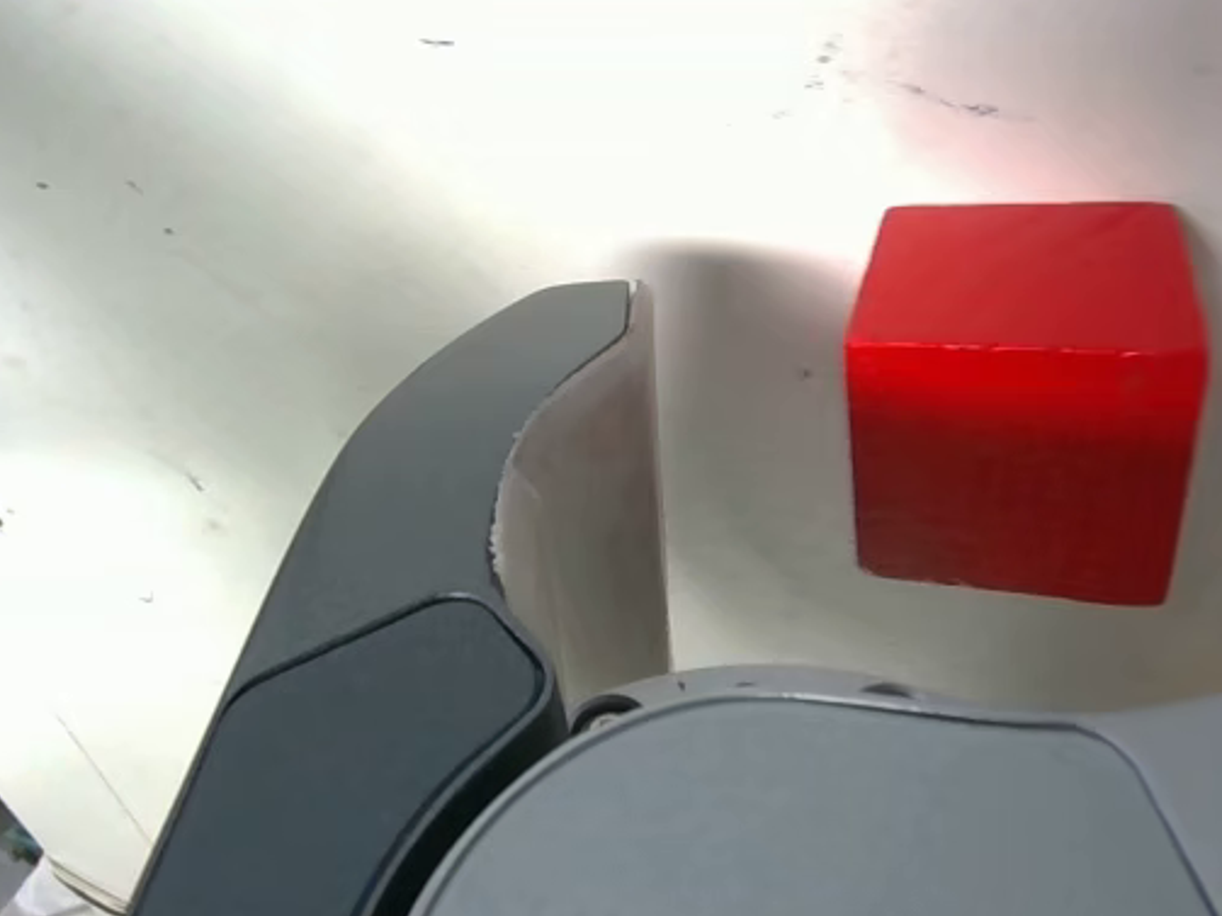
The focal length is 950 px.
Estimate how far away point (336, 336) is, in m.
0.205
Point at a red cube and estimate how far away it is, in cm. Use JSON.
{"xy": [1031, 399], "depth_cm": 10.4}
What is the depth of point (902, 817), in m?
0.054
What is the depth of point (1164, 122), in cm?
12.6
